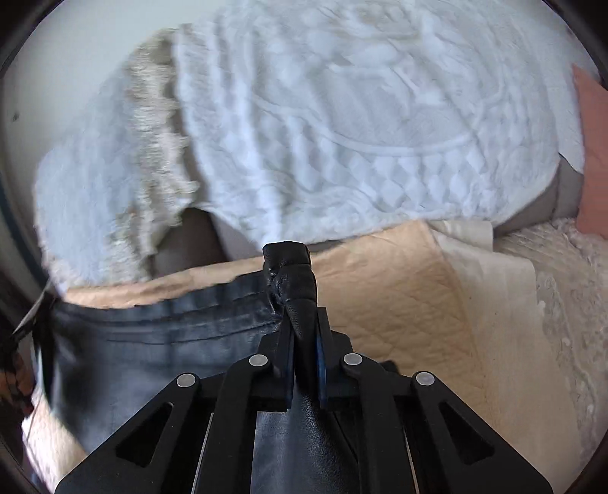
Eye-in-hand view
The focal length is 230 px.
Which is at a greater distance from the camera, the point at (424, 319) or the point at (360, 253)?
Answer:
the point at (360, 253)
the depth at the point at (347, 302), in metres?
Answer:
0.278 metres
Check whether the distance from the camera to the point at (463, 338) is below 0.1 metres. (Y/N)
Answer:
N
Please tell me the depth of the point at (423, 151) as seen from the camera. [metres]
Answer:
0.263 metres
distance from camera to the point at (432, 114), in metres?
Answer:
0.241 metres
